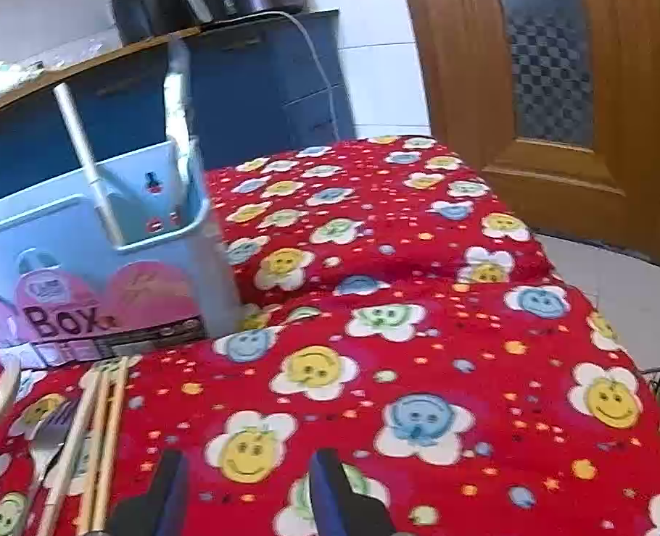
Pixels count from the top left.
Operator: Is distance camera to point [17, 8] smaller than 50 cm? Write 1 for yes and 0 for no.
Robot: 0
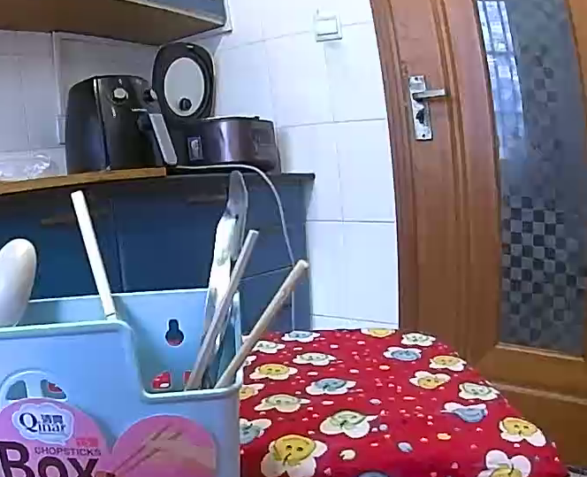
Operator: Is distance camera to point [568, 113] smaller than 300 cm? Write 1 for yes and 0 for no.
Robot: 1
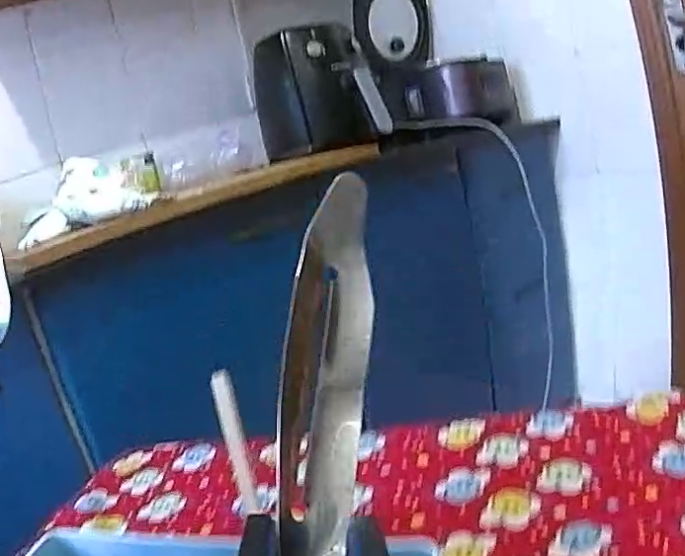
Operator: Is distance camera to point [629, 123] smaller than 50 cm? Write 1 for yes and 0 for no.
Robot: 0
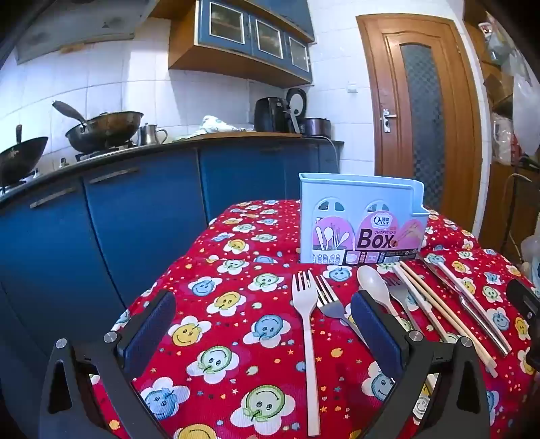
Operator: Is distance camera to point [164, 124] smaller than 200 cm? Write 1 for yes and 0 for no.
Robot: 1
